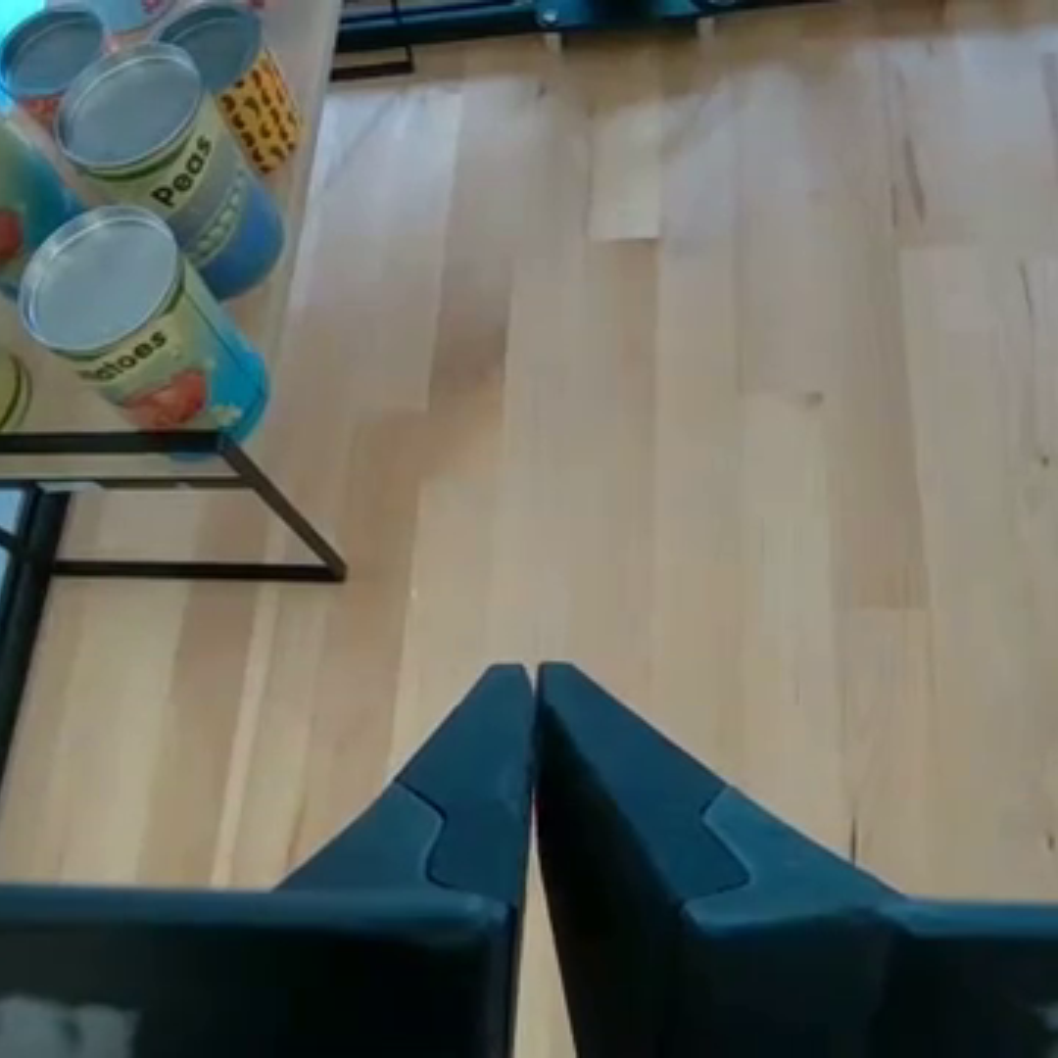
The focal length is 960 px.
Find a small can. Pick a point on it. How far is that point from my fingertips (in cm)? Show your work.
Where the fingertips would meet: pixel (525, 705), depth ≈ 11.0 cm
Small can: pixel (119, 310), depth ≈ 36.7 cm
Ahead = object depth - fingertip depth = 36.7 - 11.0 = 25.7 cm
Right of the fingertips ≈ -13.3 cm
Down from the fingertips ≈ -10.8 cm
Distance = sqrt(ahead^2 + right^2 + down^2) = sqrt(25.7^2 + (-13.3)^2 + (-10.8)^2) = 30.9 cm
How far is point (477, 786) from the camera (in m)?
0.073
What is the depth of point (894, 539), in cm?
51.0
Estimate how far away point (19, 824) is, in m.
0.562
